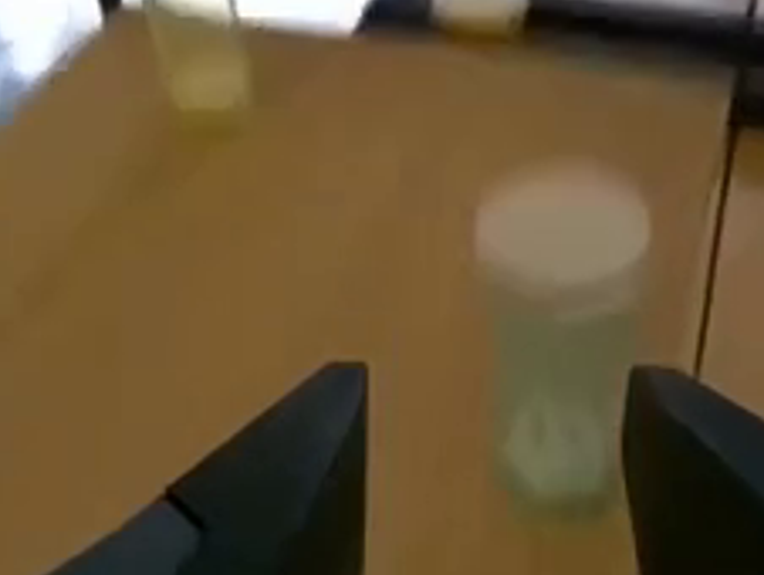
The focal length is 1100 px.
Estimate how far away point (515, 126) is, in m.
0.294
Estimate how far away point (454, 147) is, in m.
0.289
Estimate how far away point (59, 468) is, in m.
0.214
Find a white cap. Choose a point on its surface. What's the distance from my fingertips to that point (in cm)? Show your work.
Where the fingertips would meet: at (502, 420), depth ≈ 11.0 cm
White cap: at (562, 218), depth ≈ 17.3 cm
Ahead = object depth - fingertip depth = 17.3 - 11.0 = 6.3 cm
Right of the fingertips ≈ 1.5 cm
Down from the fingertips ≈ -2.1 cm
Distance = sqrt(ahead^2 + right^2 + down^2) = sqrt(6.3^2 + 1.5^2 + (-2.1)^2) = 6.8 cm
